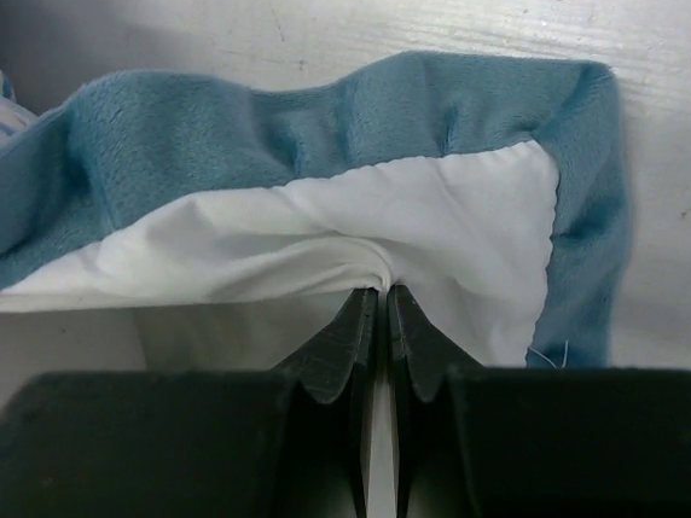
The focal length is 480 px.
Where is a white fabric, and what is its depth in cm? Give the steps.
Pixel: (454, 227)
Edges: (64, 256), (549, 252)
Span in pixels = √((549 - 64)² + (256 - 252)²) = 485 px
Actual span ≈ 17.1 cm
Distance from the camera = focal length × actual span / span in pixels = 480 × 17.1 / 485 = 16.9 cm
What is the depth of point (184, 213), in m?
0.158
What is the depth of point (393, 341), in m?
0.095
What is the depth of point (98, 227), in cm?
16.7
